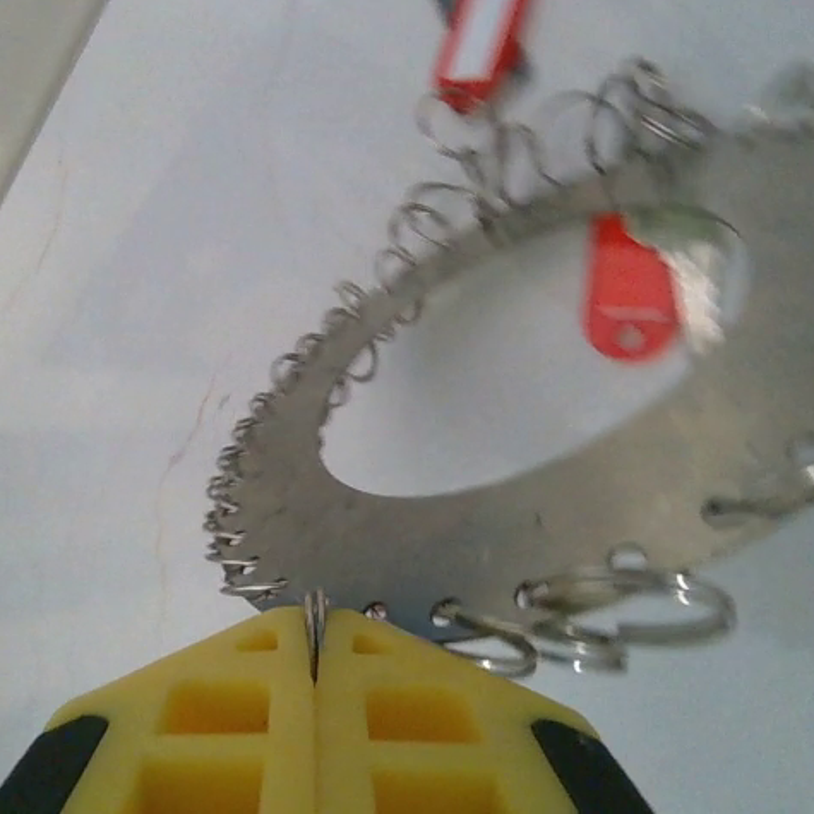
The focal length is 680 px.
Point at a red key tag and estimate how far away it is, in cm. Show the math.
Pixel: (480, 50)
Opposite edges: (442, 45), (522, 56)
Size in pixels = √((522 − 442)² + (56 − 45)²) = 81 px
Real size ≈ 2.4 cm
Distance from the camera = focal length × real size ÷ size in pixels = 680 × 2.4 ÷ 81 = 20.1 cm
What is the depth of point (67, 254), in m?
0.37
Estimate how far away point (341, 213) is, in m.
0.24
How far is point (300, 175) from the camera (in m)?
0.25
